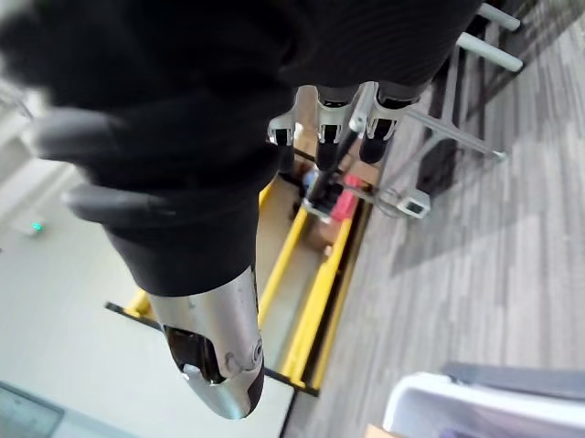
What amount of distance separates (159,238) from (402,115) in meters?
0.103

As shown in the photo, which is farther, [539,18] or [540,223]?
[539,18]

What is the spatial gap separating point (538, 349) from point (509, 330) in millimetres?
95

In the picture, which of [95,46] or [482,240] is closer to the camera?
[95,46]

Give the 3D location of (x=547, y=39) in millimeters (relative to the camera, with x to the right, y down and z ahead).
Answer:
(1125, -806, 1157)

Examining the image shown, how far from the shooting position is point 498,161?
3.767 feet

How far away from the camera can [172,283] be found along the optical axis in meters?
0.076

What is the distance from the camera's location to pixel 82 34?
35 mm

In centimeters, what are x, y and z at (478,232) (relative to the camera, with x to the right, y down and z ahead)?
(75.2, 1.9, 107.7)

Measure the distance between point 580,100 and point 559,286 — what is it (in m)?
0.643

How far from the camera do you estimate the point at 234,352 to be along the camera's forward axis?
0.328ft

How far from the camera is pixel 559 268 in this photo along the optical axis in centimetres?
73.1

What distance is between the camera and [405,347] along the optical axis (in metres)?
1.182

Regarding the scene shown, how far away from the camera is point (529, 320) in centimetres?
74.6

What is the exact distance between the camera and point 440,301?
110.7 centimetres

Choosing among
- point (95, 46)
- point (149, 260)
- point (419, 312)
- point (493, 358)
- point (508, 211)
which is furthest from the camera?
point (419, 312)

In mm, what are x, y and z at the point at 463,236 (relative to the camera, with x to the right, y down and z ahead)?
(741, 39, 1150)

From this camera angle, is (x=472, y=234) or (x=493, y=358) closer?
(x=493, y=358)

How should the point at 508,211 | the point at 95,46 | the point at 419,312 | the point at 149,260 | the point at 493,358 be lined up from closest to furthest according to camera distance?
the point at 95,46 < the point at 149,260 < the point at 493,358 < the point at 508,211 < the point at 419,312

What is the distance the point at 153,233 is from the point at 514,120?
155.2 cm

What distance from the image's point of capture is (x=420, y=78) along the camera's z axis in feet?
0.219

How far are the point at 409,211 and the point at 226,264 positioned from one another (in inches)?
65.53

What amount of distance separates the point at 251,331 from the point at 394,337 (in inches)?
54.36
